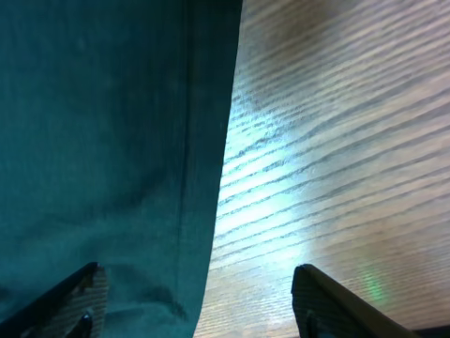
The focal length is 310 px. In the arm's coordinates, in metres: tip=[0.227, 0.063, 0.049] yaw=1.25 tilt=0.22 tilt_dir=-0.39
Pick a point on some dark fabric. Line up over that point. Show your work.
Dark fabric: at (67, 93)
Where the gripper would land: (201, 167)
Gap right in the image ≈ -0.054 m
Gap up in the image ≈ 0.035 m
Image right, in the arm's axes = (cos(yaw), sin(yaw)) = (cos(1.25), sin(1.25)) = (0.315, 0.949)
Image up, in the arm's axes = (-sin(yaw), cos(yaw)) = (-0.949, 0.315)
Move = gap right × image right + gap up × image up = -0.054 × (0.315, 0.949) + 0.035 × (-0.949, 0.315) = (-0.050, -0.040) m
Target = tip + move = (0.227, 0.063) + (-0.050, -0.040) = (0.177, 0.023) m
Length of the move = √((-0.050)² + (-0.040)²) = 0.064 m
Lined up before the move (within 0.02 m)? 0.064 ≥ 0.02, so no
